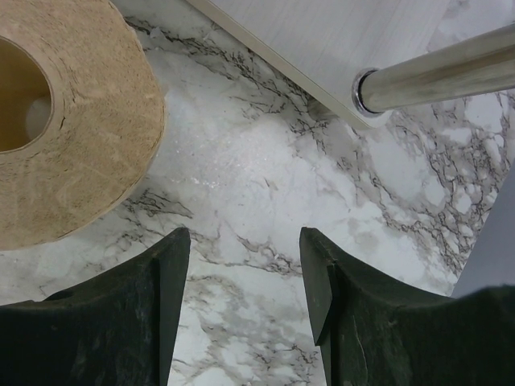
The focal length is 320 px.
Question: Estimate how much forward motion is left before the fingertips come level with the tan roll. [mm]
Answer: Something like 28 millimeters.

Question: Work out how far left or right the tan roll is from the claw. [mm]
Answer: Roughly 59 millimeters to the left.

